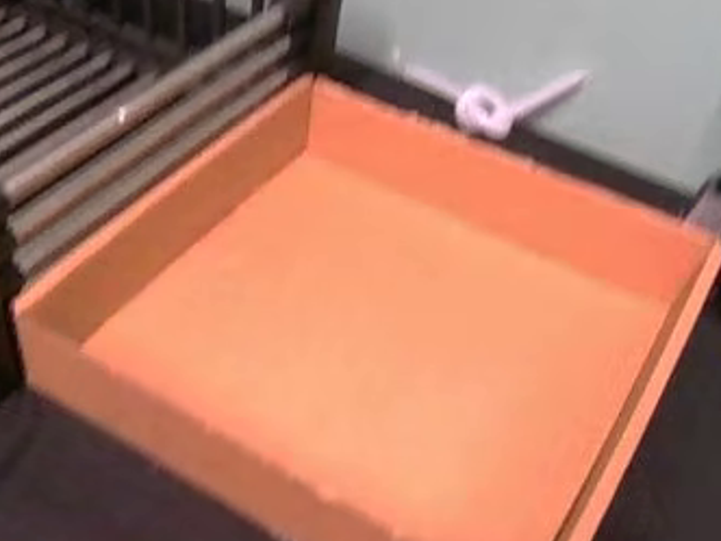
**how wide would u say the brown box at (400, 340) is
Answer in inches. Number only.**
7.9

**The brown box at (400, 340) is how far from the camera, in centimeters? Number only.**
34.8

